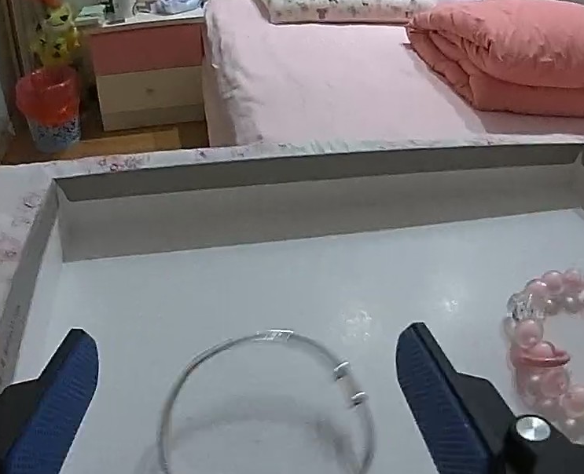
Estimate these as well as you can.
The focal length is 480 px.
What is the direct line distance between the spot at pixel (373, 194) and the spot at pixel (357, 426) (centimetres)?
13.2 cm.

Depth of the spot at pixel (156, 107) from the viewer (centimetres)?
183.5 cm.

The spot at pixel (541, 444) is how far from the camera (centimetres)?
6.7 cm.

Say the depth of the spot at pixel (357, 426). (Unit: centimetres)
16.4 cm.

